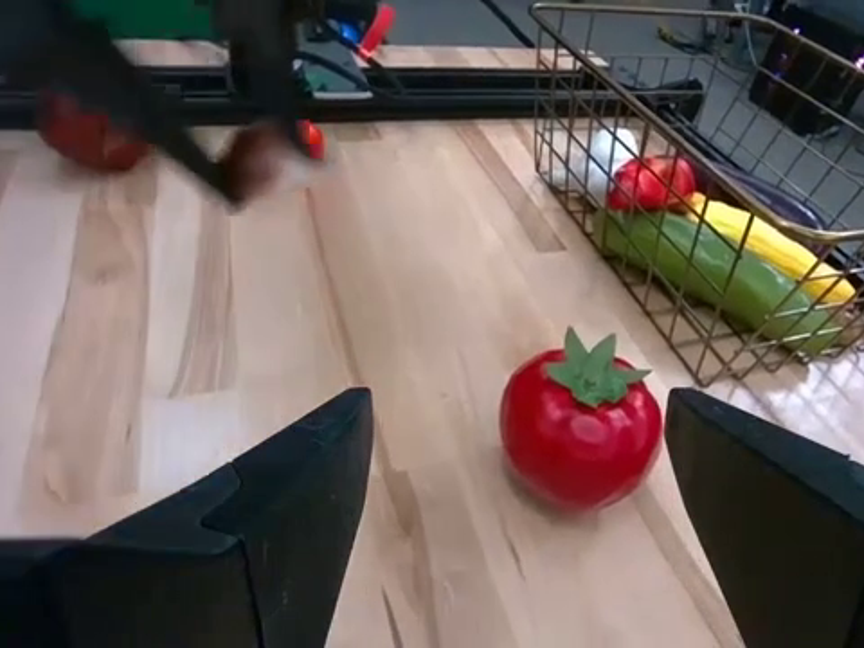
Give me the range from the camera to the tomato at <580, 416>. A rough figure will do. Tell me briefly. Looks like 227 millimeters.
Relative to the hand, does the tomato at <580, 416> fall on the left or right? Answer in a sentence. It's right for the tomato at <580, 416>.
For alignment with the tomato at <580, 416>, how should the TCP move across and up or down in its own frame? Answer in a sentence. It's 29 millimeters to the right and 59 millimeters down.
